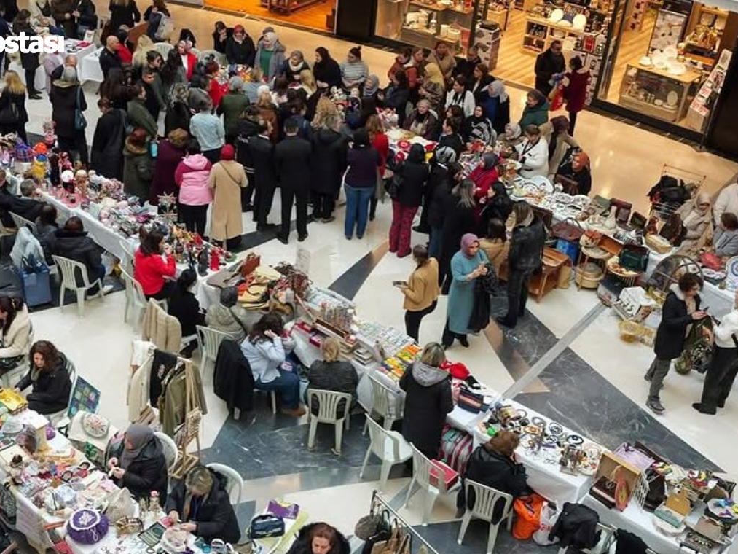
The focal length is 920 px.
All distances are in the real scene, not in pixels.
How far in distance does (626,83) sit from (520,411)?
935cm

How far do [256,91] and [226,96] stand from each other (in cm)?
94

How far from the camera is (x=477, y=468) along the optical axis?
6.91m

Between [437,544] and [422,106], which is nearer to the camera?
[437,544]

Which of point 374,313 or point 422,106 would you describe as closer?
point 374,313

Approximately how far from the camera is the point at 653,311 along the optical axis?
9980 mm

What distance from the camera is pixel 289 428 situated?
27.3ft

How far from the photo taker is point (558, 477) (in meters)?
7.22

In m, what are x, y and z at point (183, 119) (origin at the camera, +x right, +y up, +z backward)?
(-2.37, 2.01, -11.71)

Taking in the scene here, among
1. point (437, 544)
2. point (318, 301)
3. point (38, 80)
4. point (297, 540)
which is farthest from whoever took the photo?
point (38, 80)

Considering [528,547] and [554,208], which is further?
[554,208]

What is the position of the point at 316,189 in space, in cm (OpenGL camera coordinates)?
(-64, 106, -1120)

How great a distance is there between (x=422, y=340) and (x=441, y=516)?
2.54m

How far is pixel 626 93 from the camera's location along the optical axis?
15.6 m

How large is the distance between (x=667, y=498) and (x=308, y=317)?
3462 millimetres

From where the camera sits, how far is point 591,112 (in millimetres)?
15832

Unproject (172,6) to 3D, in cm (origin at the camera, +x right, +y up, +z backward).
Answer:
(-416, 572, -1939)

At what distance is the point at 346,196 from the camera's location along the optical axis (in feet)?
36.8

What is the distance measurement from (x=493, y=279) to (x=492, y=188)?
1733 millimetres

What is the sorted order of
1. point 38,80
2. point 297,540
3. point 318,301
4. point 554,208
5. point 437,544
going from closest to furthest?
point 297,540 → point 437,544 → point 318,301 → point 554,208 → point 38,80

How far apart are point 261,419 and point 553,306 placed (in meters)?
3.84

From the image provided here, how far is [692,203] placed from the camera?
10526 millimetres

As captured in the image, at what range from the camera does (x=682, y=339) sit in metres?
8.58
